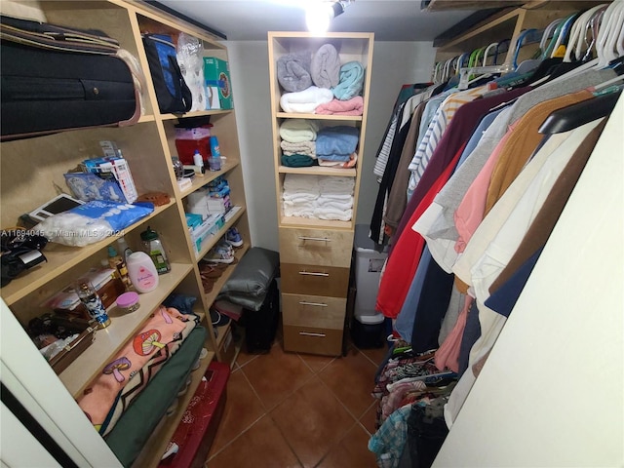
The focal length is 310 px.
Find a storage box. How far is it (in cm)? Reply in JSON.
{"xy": [100, 286], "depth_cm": 113.8}
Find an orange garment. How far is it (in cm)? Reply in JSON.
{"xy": [525, 143], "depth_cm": 74.2}
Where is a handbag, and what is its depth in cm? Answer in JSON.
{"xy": [167, 74], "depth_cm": 113.6}
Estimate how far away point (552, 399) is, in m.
0.533
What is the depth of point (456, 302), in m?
0.972
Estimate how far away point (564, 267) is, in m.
0.529
